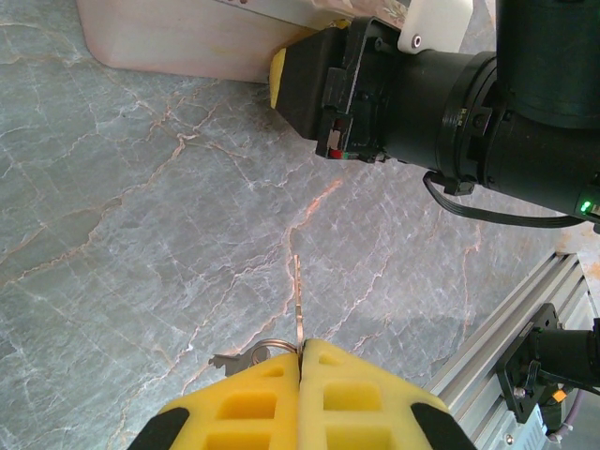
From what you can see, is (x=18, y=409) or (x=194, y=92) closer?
(x=18, y=409)

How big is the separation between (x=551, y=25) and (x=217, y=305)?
192 millimetres

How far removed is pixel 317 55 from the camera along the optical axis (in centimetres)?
19.6

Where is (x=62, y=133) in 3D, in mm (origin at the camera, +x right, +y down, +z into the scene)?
(-117, -46, 183)

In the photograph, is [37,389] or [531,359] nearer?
[37,389]

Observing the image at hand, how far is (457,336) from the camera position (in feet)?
1.21

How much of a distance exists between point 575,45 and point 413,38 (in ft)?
0.29

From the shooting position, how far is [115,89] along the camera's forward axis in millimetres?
204

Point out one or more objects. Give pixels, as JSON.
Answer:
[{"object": "thin brownish-metal key", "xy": [298, 301]}]

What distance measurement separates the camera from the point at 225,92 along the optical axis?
0.823 feet

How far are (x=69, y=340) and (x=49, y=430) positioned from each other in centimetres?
3.7

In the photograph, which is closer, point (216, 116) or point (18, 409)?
point (18, 409)

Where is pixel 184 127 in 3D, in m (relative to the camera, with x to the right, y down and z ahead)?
(-0.068, -0.061, 0.226)

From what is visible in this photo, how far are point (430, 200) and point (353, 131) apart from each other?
0.24m

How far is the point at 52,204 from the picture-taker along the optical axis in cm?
17.4

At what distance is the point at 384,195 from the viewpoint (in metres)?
0.34

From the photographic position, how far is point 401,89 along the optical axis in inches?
6.97

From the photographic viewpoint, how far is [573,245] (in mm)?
672
